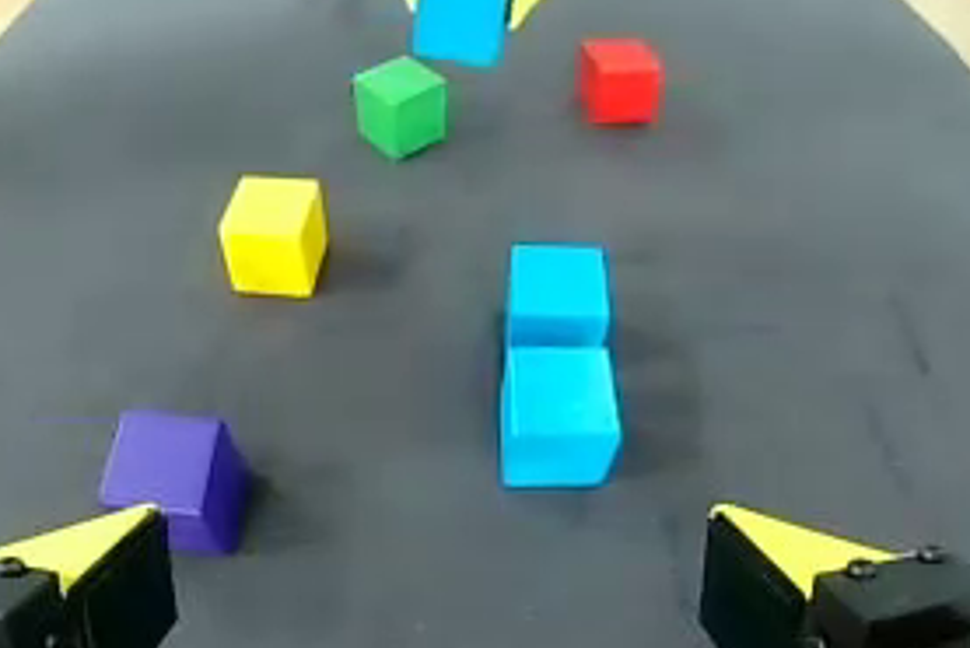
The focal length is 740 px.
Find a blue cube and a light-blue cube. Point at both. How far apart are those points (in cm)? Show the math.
Blue cube: pixel (555, 299), depth ≈ 22.7 cm
Light-blue cube: pixel (562, 408), depth ≈ 19.7 cm
Difference across the image ≈ 2.8 cm
Depth difference = 22.7 − 19.7 = 3.0 cm
Straight-line distance = √(difference across the image² + depth difference²) = √(2.8² + 3.0²) = 4.1 cm
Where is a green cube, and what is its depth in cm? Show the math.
Pixel: (397, 92)
Edge pixels: (358, 108), (446, 108)
Size in pixels = 446 − 358 = 88 px
Real size ≈ 3.8 cm
Distance from the camera = focal length × real size / size in pixels = 740 × 3.8 / 88 = 32.0 cm
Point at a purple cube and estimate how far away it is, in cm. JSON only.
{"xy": [173, 460], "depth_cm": 17.9}
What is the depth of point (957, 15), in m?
2.397
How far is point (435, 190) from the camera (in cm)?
30.9
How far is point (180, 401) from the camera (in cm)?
22.9
